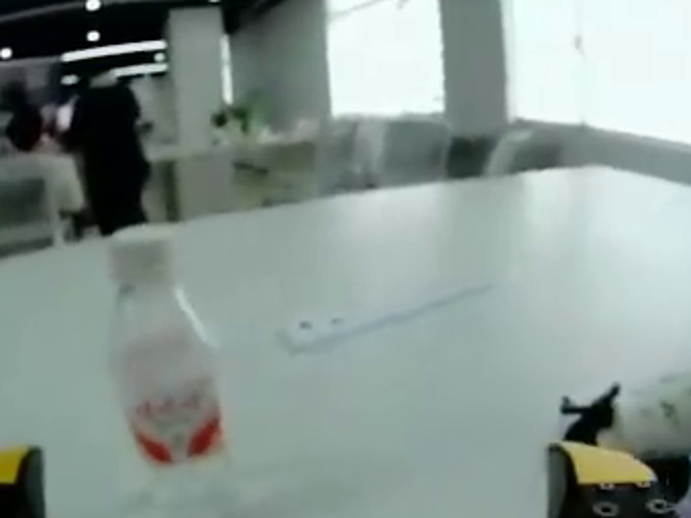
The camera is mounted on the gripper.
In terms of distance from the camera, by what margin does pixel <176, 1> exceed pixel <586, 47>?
2.39 m more distance.
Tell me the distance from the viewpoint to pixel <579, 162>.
I'd estimate 2.32 m.
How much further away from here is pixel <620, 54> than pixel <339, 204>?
0.89 m more distance.
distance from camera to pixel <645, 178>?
The camera is 1.54 m from pixel <645, 178>.
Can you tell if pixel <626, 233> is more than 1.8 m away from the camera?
nope
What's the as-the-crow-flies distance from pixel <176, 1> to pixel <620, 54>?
That's roughly 4.95 m.
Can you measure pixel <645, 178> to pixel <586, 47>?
Estimated: 1.07 m.
